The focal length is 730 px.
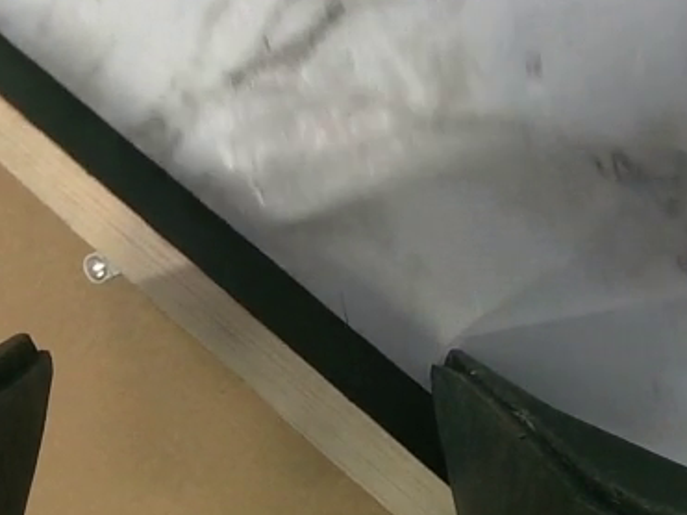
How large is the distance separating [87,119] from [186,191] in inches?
1.17

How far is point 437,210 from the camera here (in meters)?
0.145

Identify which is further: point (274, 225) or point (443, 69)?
point (274, 225)

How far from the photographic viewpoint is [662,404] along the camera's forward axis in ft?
0.458

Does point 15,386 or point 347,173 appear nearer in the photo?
point 15,386

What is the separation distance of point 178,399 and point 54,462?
0.057 metres

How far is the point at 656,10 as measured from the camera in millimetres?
121

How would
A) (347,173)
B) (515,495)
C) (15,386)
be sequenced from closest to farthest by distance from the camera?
(515,495) → (15,386) → (347,173)

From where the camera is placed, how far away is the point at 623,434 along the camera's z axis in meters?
0.144

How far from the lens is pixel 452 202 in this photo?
0.471 ft

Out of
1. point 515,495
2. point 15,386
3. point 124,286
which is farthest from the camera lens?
point 124,286

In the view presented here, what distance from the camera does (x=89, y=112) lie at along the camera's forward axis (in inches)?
6.66

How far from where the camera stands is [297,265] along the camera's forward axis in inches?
6.36

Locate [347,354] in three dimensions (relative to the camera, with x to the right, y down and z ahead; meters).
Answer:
(0.001, 0.020, 0.153)

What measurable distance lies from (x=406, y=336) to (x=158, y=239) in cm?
5.6

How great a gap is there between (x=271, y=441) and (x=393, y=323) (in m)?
0.042

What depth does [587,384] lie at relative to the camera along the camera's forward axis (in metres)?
0.144

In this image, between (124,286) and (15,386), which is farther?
(124,286)

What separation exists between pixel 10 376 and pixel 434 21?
100 millimetres

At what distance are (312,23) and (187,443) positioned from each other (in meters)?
0.105

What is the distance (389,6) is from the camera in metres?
0.137

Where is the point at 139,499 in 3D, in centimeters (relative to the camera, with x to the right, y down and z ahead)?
(-5.6, 6.7, 19.4)

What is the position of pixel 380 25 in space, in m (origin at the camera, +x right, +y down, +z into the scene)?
(0.007, -0.044, 0.139)
